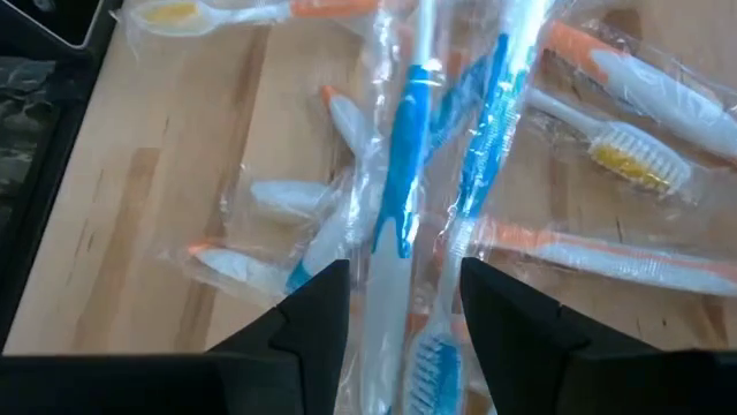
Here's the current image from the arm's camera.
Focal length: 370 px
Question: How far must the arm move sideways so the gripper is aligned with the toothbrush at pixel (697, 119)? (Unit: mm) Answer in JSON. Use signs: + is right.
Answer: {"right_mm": 100}

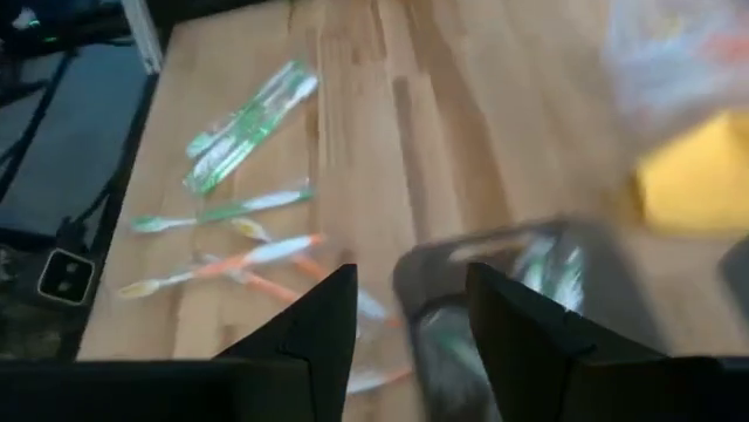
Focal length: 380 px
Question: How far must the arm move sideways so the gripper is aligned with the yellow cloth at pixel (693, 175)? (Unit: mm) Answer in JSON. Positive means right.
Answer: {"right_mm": 234}

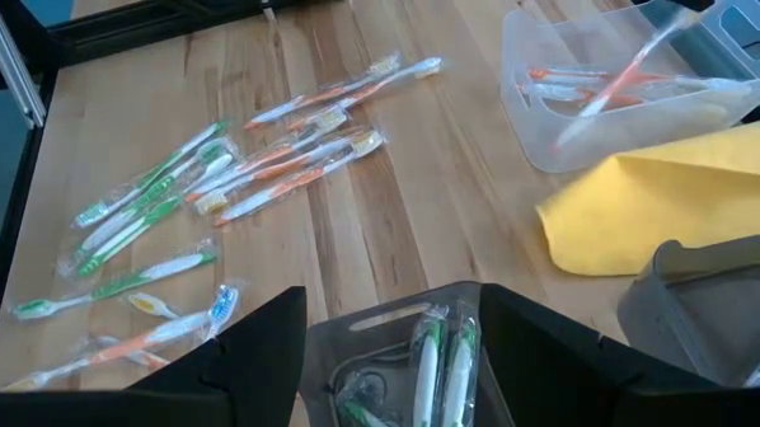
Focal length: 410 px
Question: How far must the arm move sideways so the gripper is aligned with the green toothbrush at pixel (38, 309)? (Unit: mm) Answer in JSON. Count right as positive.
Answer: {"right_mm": -309}

